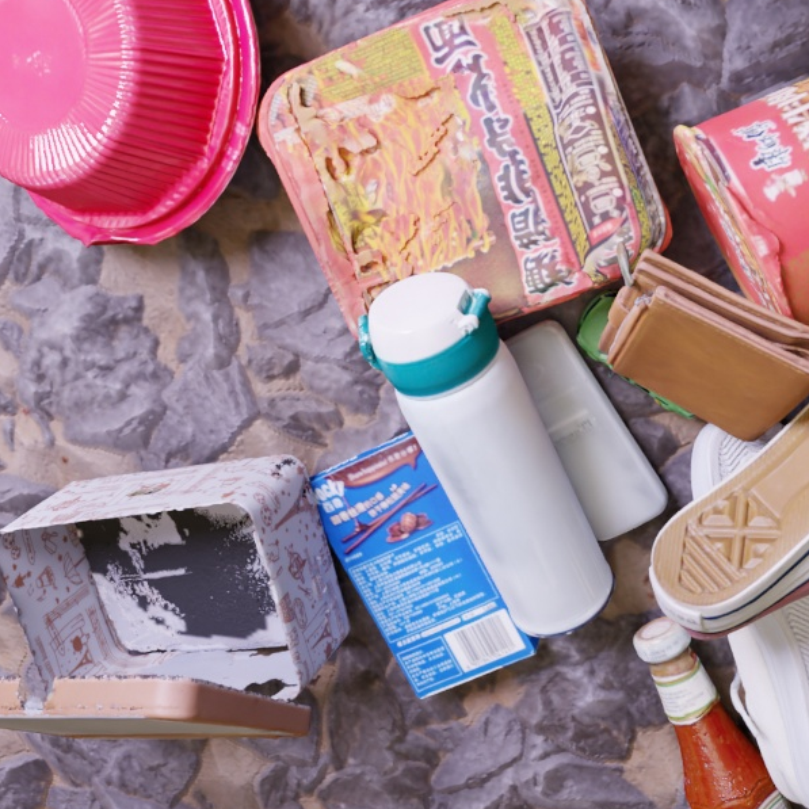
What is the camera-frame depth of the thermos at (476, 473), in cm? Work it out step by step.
Opposite edges: (398, 281), (589, 620)
Physical size parallel to the image plane ~ 21.3 cm
Size in the image = sqrt((589 - 398)**2 + (620 - 281)**2) = 389 px
Focal length ~ 1240 px
Distance from the camera = focal length * physical size / size in the image = 1240 * 21.3 / 389 = 67.9 cm
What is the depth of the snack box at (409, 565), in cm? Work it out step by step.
Opposite edges: (355, 456), (480, 675)
Physical size parallel to the image plane ~ 15.6 cm
Size in the image = sqrt((480 - 355)**2 + (675 - 456)**2) = 252 px
Distance from the camera = focal length * physical size / size in the image = 1240 * 15.6 / 252 = 76.8 cm
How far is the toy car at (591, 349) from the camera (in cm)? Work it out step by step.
Opposite edges: (606, 291), (686, 418)
Physical size parallel to the image plane ~ 8.6 cm
Size in the image = sqrt((686 - 606)**2 + (418 - 291)**2) = 150 px
Distance from the camera = focal length * physical size / size in the image = 1240 * 8.6 / 150 = 71.1 cm
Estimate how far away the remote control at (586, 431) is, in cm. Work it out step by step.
Opposite edges: (541, 322), (636, 529)
Physical size parallel to the image plane ~ 13.5 cm
Size in the image = sqrt((636 - 541)**2 + (529 - 322)**2) = 228 px
Distance from the camera = focal length * physical size / size in the image = 1240 * 13.5 / 228 = 73.4 cm
